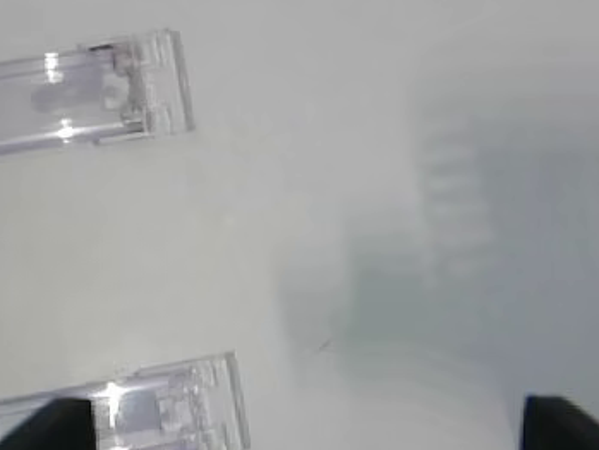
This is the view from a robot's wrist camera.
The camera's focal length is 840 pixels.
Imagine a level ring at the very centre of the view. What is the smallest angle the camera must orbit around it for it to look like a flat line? approximately 88°
